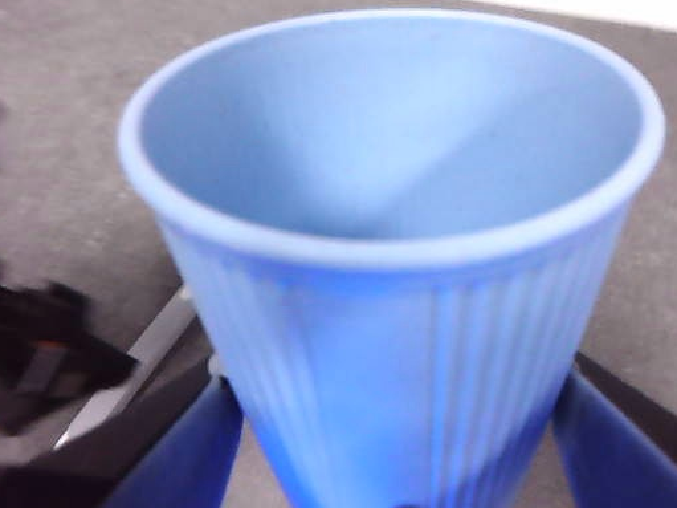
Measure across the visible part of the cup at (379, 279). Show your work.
Real size ≈ 6.8 cm
Opposite edges: (220, 359), (665, 137)
Size in the image = √((665 - 220)² + (359 - 137)²) = 497 px
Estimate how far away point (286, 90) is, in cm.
11.5
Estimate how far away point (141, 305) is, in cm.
41.6
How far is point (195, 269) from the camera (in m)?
0.072
